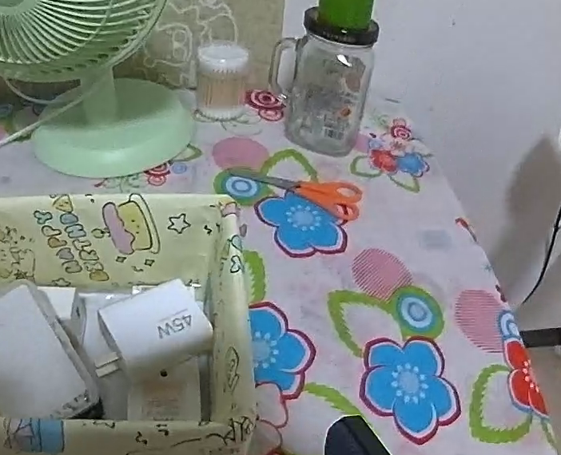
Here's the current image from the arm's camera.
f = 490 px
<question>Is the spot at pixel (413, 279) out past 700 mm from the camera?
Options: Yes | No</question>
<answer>No</answer>
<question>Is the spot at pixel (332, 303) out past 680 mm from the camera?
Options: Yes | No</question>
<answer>No</answer>
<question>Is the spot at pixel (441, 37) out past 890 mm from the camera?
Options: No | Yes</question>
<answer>No</answer>
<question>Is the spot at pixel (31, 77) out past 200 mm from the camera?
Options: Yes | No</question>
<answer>Yes</answer>
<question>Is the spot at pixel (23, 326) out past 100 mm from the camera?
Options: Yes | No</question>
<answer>Yes</answer>
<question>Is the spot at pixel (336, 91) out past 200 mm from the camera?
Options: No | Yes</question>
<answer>Yes</answer>
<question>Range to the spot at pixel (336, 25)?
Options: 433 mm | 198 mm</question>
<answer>433 mm</answer>
